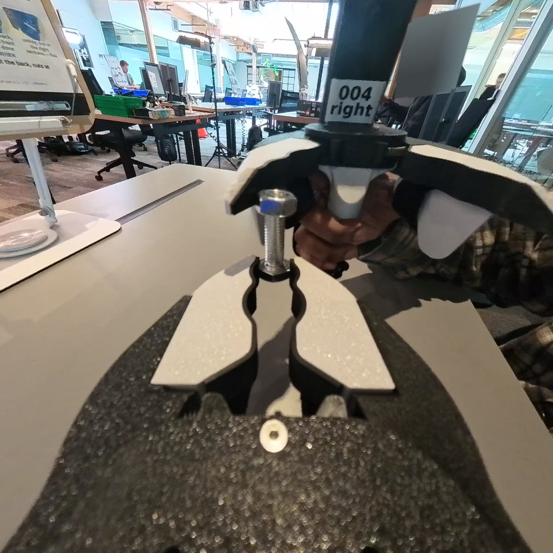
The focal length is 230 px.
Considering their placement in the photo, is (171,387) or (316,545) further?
(171,387)

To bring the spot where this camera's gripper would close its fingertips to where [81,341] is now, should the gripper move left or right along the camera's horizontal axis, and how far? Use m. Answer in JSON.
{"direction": "left", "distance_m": 0.193}

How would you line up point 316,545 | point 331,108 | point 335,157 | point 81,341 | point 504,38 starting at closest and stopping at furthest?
point 316,545
point 335,157
point 331,108
point 81,341
point 504,38

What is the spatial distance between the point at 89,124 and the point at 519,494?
2.102 feet

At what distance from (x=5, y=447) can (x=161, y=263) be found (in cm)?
22.7

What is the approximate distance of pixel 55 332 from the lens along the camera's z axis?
0.24 meters

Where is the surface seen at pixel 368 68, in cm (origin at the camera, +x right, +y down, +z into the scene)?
(6.4, -14.5, 16.2)

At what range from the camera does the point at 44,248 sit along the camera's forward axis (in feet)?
1.13

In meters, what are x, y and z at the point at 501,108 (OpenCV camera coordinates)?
(2.764, -2.065, 2.856)

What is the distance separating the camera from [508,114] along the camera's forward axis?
2920 mm

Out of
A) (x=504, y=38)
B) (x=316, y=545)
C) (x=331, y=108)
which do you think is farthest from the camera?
(x=504, y=38)

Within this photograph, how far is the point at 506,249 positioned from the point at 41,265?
58.5 cm

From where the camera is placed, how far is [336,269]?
0.699ft

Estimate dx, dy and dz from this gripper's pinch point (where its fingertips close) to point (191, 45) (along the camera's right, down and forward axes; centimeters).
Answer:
(-86.8, -234.4, 221.7)

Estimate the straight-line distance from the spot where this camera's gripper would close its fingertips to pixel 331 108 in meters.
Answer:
0.14

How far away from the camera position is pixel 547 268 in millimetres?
248

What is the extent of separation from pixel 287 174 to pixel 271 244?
0.04 m

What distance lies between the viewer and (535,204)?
0.321ft

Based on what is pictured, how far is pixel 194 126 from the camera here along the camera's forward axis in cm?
248.6

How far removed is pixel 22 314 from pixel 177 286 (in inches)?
6.21

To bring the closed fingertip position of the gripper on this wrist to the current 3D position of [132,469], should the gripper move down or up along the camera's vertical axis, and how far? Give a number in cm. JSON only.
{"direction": "down", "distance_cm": 4.7}

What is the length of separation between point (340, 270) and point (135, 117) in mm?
2407

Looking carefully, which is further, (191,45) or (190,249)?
(191,45)

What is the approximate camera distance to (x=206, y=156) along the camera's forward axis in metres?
3.97

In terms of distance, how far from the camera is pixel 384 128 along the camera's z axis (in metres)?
0.18

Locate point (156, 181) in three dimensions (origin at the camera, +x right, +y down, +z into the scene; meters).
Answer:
(-0.323, -0.254, 0.623)
